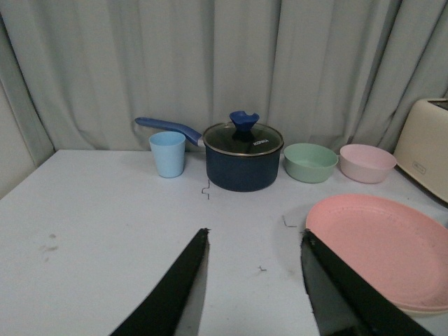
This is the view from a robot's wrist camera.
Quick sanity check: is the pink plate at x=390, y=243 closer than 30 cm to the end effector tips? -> nope
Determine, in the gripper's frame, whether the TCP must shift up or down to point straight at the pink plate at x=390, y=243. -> down
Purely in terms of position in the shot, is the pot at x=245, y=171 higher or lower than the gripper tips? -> higher
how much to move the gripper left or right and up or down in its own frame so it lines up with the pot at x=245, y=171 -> right by 3.3 cm and down by 19.9 cm
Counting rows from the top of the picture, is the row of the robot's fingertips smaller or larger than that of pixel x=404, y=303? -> smaller
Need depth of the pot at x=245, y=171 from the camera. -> ~53.8 cm
